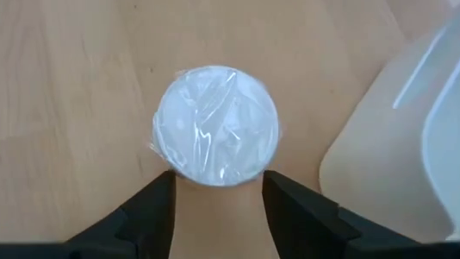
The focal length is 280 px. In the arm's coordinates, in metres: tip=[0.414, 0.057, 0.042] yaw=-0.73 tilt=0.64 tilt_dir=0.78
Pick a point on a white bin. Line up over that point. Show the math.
White bin: at (395, 168)
Going straight down, the gripper lands at: (221, 187)
Error right in the image ≈ 0.061 m
Error up in the image ≈ 0.005 m
Image right, in the arm's axes = (cos(yaw), sin(yaw)) = (cos(-0.73), sin(-0.73)) = (0.745, -0.667)
Image up, in the arm's axes = (-sin(yaw), cos(yaw)) = (0.667, 0.745)
Move = error right × image right + error up × image up = 0.061 × (0.745, -0.667) + 0.005 × (0.667, 0.745) = (0.049, -0.037) m
Goal = tip + move = (0.414, 0.057) + (0.049, -0.037) = (0.463, 0.020) m
Length of the move = √(0.049² + (-0.037)²) = 0.061 m
Lined up already (within 0.02 m)? 0.061 ≥ 0.02, so no
